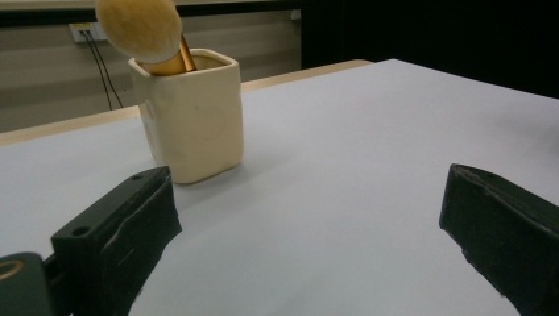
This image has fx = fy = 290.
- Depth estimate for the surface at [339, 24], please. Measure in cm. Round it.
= 145
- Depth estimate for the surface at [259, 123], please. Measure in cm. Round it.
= 40
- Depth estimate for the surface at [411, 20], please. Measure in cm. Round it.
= 114
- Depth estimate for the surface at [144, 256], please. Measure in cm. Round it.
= 7
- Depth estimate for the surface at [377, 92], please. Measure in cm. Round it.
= 51
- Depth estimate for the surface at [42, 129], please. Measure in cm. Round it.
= 42
